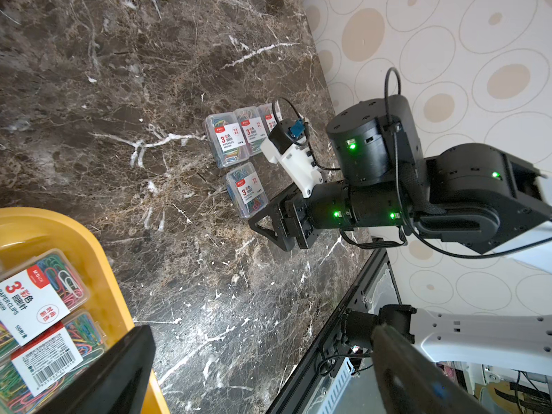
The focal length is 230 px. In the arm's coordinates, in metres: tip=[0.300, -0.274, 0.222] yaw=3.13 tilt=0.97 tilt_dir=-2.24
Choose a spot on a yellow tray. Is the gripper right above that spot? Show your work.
Yellow tray: pixel (22, 232)
Going straight down, the gripper lands at: (128, 294)
Offset right in the picture ≈ -0.088 m
Offset up in the picture ≈ 0.051 m
Picture right, in the arm's axes = (cos(yaw), sin(yaw)) = (cos(3.13), sin(3.13)) = (-1.000, 0.012)
Picture up, in the arm's axes = (-sin(yaw), cos(yaw)) = (-0.012, -1.000)
Move = offset right * picture right + offset up * picture up = -0.088 * (-1.000, 0.012) + 0.051 * (-0.012, -1.000) = (0.087, -0.052) m
Goal = tip + move = (0.300, -0.274) + (0.087, -0.052) = (0.387, -0.326) m
Distance to move = sqrt(0.087^2 + (-0.052)^2) = 0.101 m
Lined up (within 0.02 m)? 0.101 >= 0.02, so no
